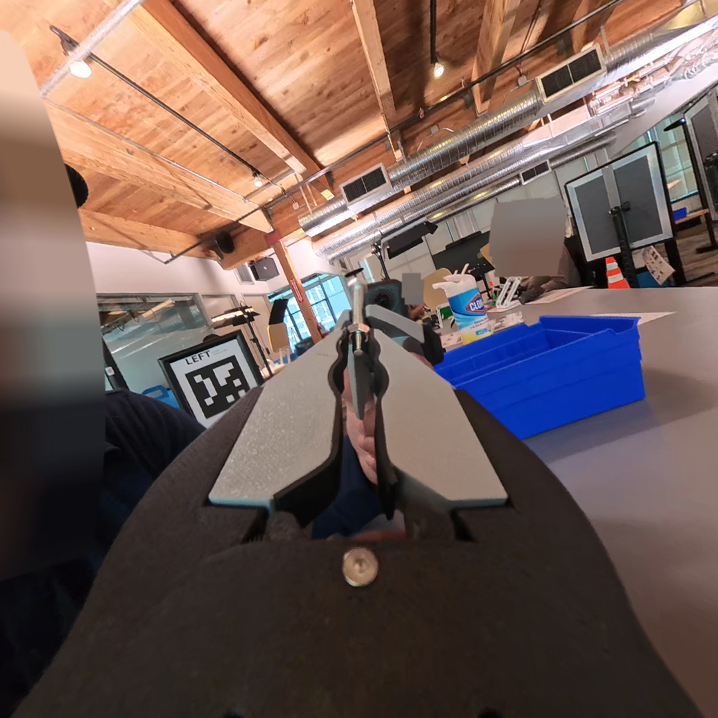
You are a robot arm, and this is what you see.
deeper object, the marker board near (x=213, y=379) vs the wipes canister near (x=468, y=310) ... The marker board
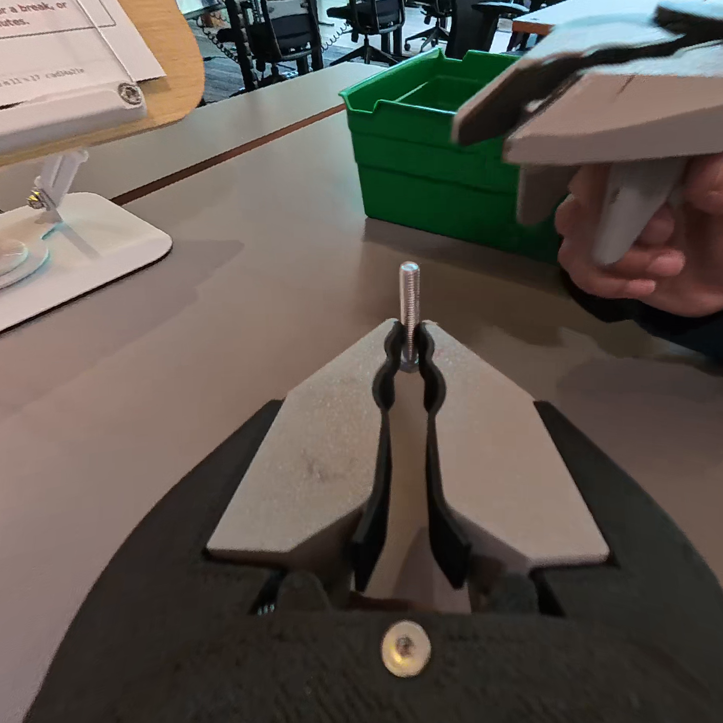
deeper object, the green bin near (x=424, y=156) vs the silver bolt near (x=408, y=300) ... The green bin
